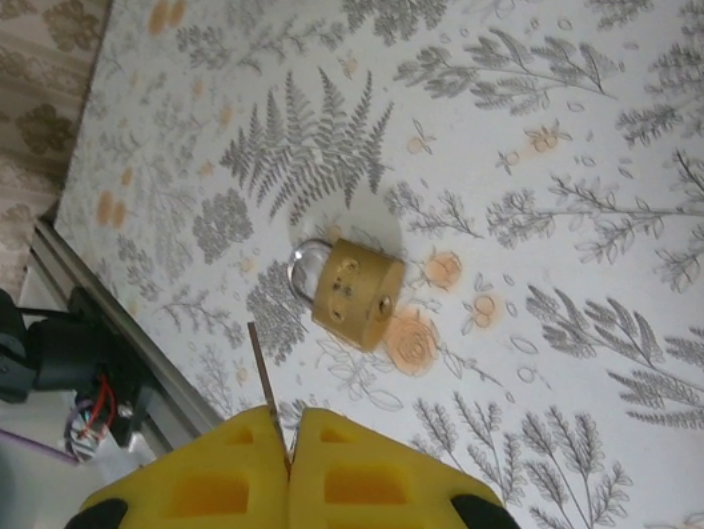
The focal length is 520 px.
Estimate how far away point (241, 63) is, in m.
0.394
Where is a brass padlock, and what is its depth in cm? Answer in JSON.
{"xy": [348, 295], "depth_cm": 25.8}
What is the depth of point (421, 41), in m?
0.269
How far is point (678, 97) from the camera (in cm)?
18.1
